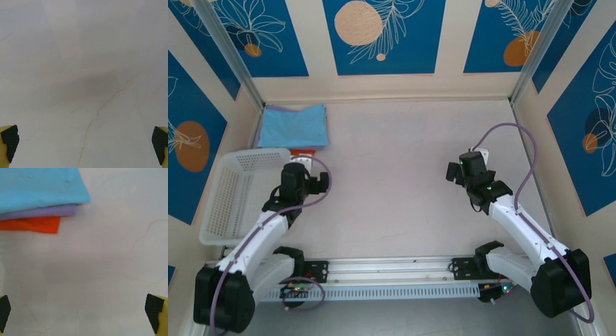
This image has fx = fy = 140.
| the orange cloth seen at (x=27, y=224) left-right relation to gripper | Left. |
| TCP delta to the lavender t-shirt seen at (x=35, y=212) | Left by 7 cm, up by 3 cm and forward by 18 cm. |
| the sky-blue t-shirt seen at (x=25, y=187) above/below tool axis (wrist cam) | Up by 7 cm. |
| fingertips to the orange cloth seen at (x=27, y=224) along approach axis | 18 cm. |
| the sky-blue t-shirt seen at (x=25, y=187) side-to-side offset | Left by 9 cm. |
